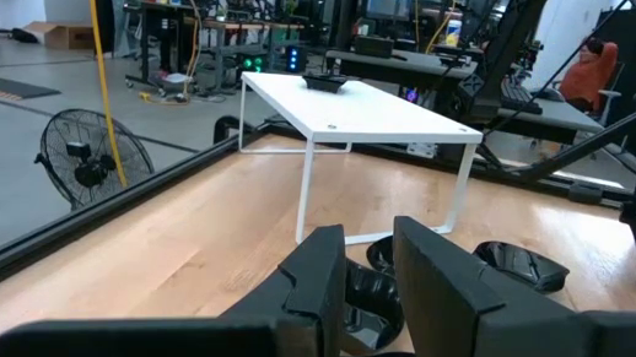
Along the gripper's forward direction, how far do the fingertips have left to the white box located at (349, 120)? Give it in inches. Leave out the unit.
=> 12.9
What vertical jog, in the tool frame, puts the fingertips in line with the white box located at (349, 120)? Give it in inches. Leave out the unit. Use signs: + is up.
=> -2.0
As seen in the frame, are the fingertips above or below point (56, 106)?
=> below
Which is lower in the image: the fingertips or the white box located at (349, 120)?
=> the fingertips
